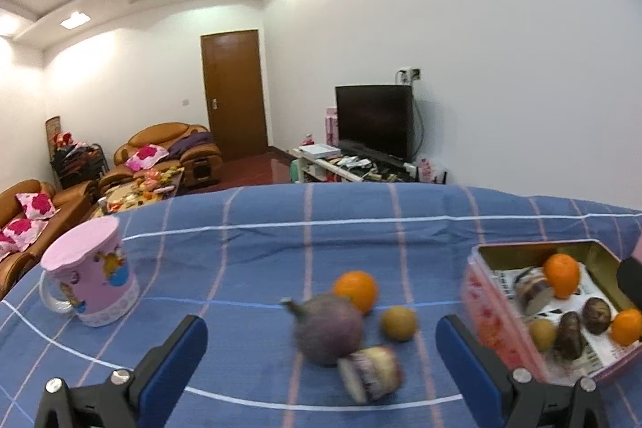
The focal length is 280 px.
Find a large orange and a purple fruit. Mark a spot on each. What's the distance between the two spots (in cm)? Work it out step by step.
Large orange: pixel (356, 286), depth ≈ 20.9 cm
Purple fruit: pixel (329, 324), depth ≈ 16.1 cm
Gap across the image ≈ 2.8 cm
Depth gap = 20.9 − 16.1 = 4.8 cm
Distance = √(gap across the image² + depth gap²) = √(2.8² + 4.8²) = 5.6 cm
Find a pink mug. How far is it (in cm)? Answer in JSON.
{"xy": [89, 265], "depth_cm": 18.2}
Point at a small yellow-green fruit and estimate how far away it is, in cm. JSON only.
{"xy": [399, 322], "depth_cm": 18.6}
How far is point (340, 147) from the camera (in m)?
2.057
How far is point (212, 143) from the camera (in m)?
3.162
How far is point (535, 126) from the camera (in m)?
0.821
